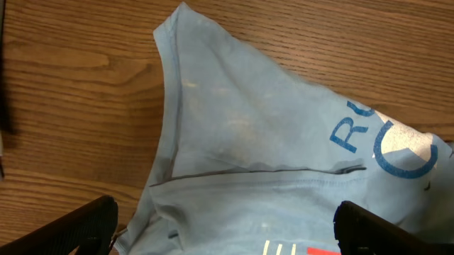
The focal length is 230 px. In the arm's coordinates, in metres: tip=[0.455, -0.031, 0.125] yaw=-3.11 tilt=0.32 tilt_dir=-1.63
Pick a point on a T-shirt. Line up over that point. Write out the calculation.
T-shirt: pixel (277, 149)
Spot straight below the gripper: (223, 145)
Gap right in the image ≈ 0.050 m
Gap up in the image ≈ -0.002 m
Image right, in the arm's axes = (cos(yaw), sin(yaw)) = (cos(-3.11), sin(-3.11)) = (-1.000, -0.032)
Image up, in the arm's axes = (-sin(yaw), cos(yaw)) = (0.032, -1.000)
Move = gap right × image right + gap up × image up = 0.050 × (-1.000, -0.032) + (-0.002) × (0.032, -1.000) = (-0.050, 0.000) m
Target = tip + move = (0.455, -0.031) + (-0.050, 0.000) = (0.405, -0.031) m
Length of the move = √((-0.050)² + 0.000²) = 0.050 m
Lined up before moving (within 0.02 m)? 0.050 ≥ 0.02, so no
